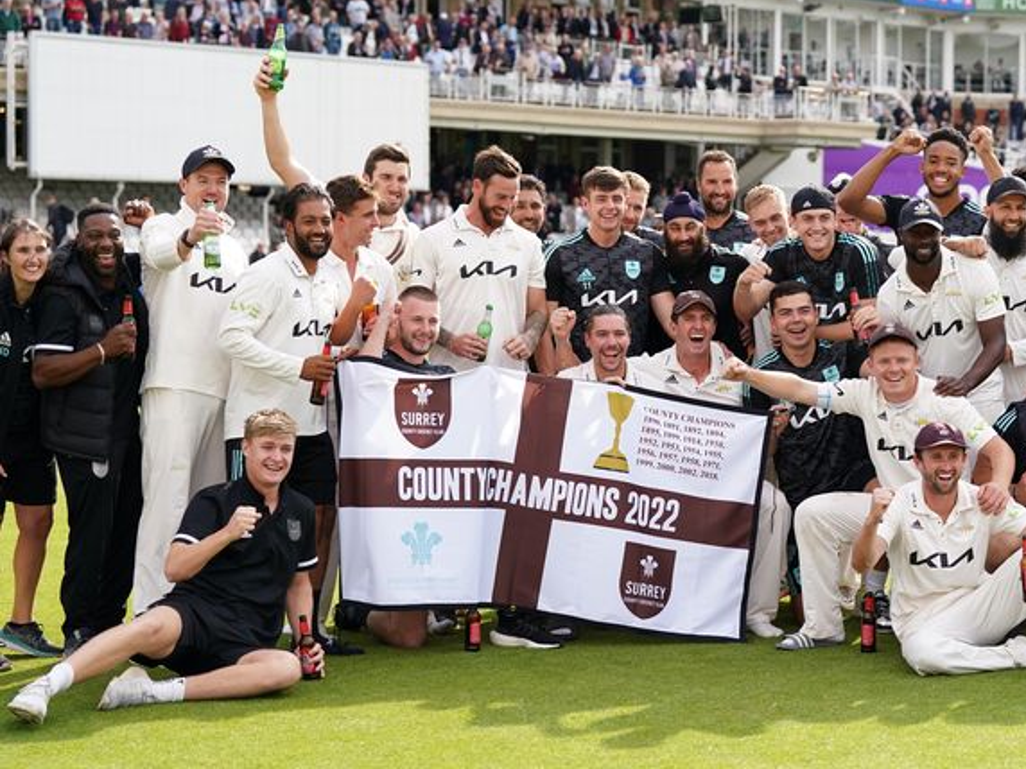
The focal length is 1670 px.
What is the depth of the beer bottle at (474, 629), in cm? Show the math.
Edge pixels: (473, 608), (473, 651)
True span across the line of sight ≈ 21.5 cm
Apparent span = 651 - 608 = 43 px
Distance = focal length · true span / apparent span = 1670 · 21.5 / 43 = 835.0 cm
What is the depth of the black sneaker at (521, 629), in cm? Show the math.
Edge pixels: (489, 634), (563, 640)
True span across the line of sight ≈ 36.5 cm
Apparent span = √((563 - 489)² + (640 - 634)²) = 74 px
Distance = focal length · true span / apparent span = 1670 · 36.5 / 74 = 823.7 cm
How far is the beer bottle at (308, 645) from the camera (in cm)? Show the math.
Edge pixels: (300, 615), (313, 680)
True span across the line of sight ≈ 29.1 cm
Apparent span = √((313 - 300)² + (680 - 615)²) = 66 px
Distance = focal length · true span / apparent span = 1670 · 29.1 / 66 = 736.3 cm
